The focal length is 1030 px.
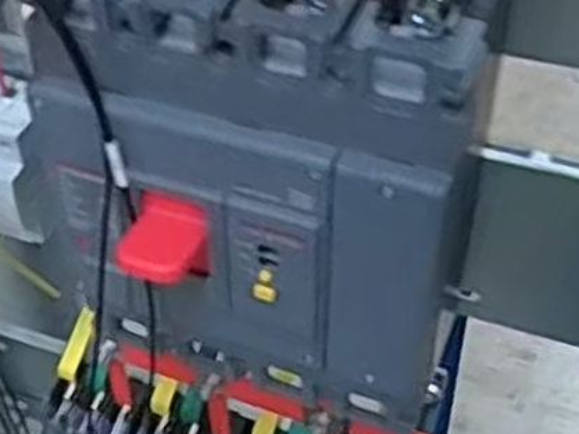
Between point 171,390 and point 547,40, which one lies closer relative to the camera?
point 547,40

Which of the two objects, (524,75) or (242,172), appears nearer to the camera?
(242,172)

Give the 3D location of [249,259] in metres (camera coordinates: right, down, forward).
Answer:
(-0.019, 0.020, 0.478)

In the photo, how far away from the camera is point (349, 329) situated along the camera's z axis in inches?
19.66

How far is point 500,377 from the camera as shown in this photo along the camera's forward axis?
156.2 centimetres

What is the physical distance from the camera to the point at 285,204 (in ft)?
1.482

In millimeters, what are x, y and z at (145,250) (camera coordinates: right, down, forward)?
(-66, 15, 464)

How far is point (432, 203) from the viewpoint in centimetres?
42.3

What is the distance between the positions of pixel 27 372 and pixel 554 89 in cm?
139.2

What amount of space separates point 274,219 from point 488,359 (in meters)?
1.169

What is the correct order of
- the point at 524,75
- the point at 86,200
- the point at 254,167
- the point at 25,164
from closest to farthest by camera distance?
the point at 254,167 → the point at 86,200 → the point at 25,164 → the point at 524,75

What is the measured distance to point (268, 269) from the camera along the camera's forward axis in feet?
1.567

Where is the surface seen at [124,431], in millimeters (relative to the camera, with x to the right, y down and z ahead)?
(-129, 169, 797)

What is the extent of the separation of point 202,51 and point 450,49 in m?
0.103

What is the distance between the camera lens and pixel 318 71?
41.2cm

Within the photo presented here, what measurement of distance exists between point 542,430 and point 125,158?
1.169 m

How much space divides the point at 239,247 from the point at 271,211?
29 mm

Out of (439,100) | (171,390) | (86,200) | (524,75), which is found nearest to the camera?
(439,100)

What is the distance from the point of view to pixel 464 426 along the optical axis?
1512mm

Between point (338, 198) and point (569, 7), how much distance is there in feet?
0.452

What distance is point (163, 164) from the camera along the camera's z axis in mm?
466

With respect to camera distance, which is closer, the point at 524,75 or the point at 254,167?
the point at 254,167

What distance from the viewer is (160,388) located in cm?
78.4
